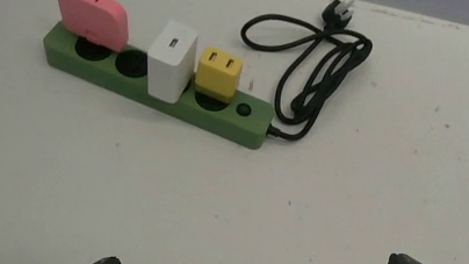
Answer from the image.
Operator: Is the yellow plug at (219, 69) under 8 centimetres wide?
1) No 2) Yes
Robot: 2
Operator: Going from the yellow plug at (219, 69) to the green power strip at (240, 121), what are the camera-frame left/right, up/down and forward/back distances?
1) 1.7 centimetres to the right, 4.6 centimetres down, 3.3 centimetres forward 2) 1.7 centimetres to the right, 4.6 centimetres up, 3.3 centimetres forward
Robot: 1
Operator: camera frame: the location of the white plug at (171, 65) relative to the green power strip at (240, 121), as left/right, up/down, forward/back distances?
1) 5.9 centimetres to the left, 4.3 centimetres up, 5.7 centimetres back 2) 5.9 centimetres to the right, 4.3 centimetres up, 5.7 centimetres back 3) 5.9 centimetres to the right, 4.3 centimetres down, 5.7 centimetres back 4) 5.9 centimetres to the left, 4.3 centimetres down, 5.7 centimetres back
Robot: 1
